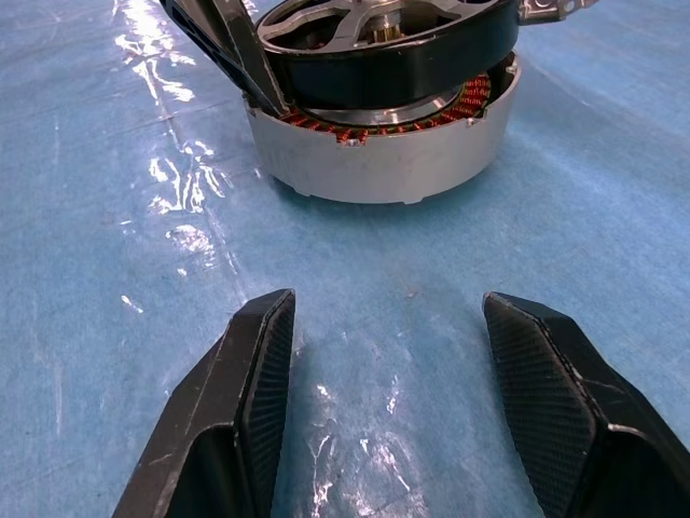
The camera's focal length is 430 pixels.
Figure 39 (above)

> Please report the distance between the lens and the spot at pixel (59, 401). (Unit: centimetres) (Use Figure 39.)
10.6
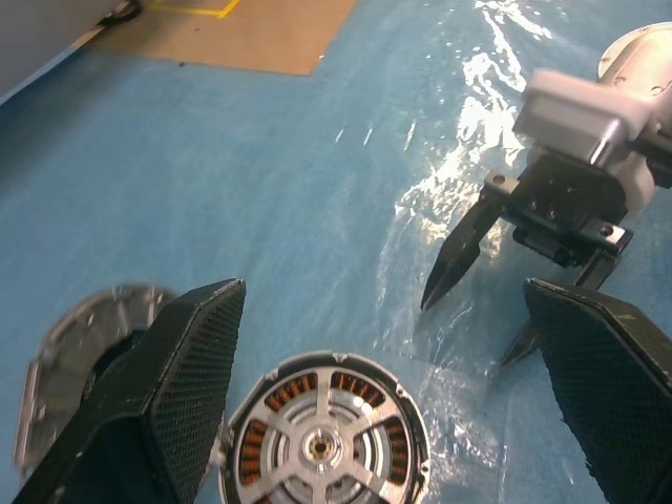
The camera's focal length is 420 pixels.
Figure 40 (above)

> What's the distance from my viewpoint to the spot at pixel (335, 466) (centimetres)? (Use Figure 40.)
17.0
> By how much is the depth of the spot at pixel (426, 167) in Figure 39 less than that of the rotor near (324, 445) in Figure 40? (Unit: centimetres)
5.4
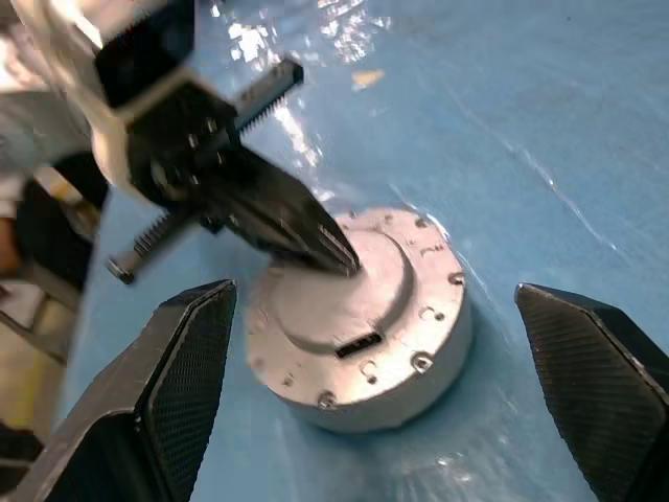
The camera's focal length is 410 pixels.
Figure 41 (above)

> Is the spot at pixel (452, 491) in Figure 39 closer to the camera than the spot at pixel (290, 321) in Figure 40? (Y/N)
Y
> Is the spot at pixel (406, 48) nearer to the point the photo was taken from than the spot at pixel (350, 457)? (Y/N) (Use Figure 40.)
N
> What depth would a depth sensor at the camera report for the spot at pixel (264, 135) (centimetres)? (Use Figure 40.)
36.5
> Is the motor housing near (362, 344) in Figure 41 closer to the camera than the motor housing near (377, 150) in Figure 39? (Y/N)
N
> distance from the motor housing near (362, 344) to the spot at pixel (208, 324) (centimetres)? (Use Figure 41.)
6.8
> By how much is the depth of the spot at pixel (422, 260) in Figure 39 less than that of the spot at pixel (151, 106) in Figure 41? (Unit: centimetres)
2.4
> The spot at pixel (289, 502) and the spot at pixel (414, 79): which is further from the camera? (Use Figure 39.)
spot at pixel (414, 79)
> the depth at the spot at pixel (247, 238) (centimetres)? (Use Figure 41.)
16.6
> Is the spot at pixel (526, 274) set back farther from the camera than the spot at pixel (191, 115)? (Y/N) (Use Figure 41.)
Y
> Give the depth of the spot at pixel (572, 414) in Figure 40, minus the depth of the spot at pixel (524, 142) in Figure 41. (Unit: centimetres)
-15.2
